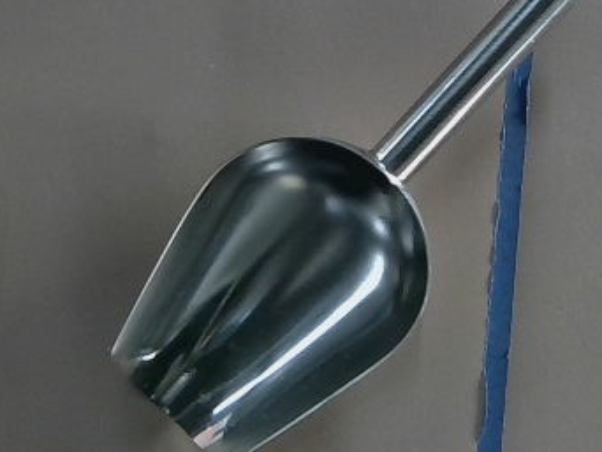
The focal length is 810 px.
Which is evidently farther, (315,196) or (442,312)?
(442,312)

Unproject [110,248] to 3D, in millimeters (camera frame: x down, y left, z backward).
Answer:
(10, 85, -370)

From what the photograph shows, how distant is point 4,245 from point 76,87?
78 millimetres

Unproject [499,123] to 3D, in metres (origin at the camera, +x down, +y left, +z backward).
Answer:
(-0.044, -0.085, -0.345)

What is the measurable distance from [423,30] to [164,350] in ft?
0.572

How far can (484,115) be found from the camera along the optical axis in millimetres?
346

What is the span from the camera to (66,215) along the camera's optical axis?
0.371 m

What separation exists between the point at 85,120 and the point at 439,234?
0.542 ft

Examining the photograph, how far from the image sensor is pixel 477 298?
0.352m

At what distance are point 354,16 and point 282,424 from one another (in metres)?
0.175

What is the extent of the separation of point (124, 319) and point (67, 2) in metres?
0.144

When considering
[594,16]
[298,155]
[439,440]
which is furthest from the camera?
[439,440]

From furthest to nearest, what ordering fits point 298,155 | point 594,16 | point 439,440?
point 439,440 → point 594,16 → point 298,155

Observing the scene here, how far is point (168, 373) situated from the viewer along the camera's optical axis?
0.348 meters

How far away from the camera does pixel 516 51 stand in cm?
29.2

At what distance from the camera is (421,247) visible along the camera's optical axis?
313 millimetres

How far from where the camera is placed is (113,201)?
368 millimetres

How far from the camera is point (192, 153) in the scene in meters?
0.363

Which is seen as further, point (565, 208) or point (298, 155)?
point (565, 208)

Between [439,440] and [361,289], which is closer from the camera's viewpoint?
[361,289]

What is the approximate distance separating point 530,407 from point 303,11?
0.648ft

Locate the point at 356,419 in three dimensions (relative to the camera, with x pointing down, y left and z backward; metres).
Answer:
(0.084, -0.024, -0.362)

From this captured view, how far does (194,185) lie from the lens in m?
0.364
